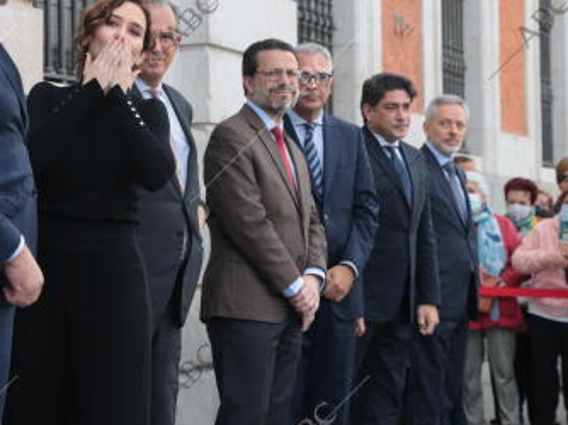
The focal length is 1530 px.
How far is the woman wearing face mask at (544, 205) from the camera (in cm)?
1294.5
